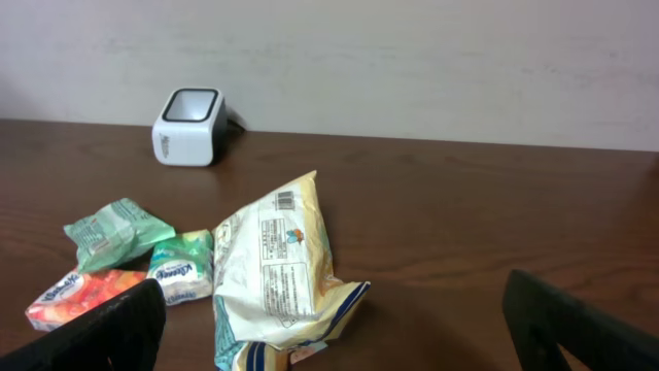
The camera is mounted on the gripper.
**Question:** If this image were displayed normally, would the small blue-green packet at <115, 235> show up on the right or left half?
**Answer:** left

**Question:** In this photo, which edge of the orange packet at <80, 292> faces toward the teal pack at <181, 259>: right or left?
**Answer:** right

**Question:** To make the teal pack's bounding box enclose the orange packet at <80, 292> as well, do you extend it on the right or left side?
**Answer:** left

**Question:** Would the small blue-green packet at <115, 235> sit on the right once the photo is rotated through 180 degrees?
**Answer:** yes

**Question:** Suppose the image is rotated 180 degrees. Which of the orange packet at <80, 292> or the small blue-green packet at <115, 235> would end up nearer the top edge?
**Answer:** the orange packet

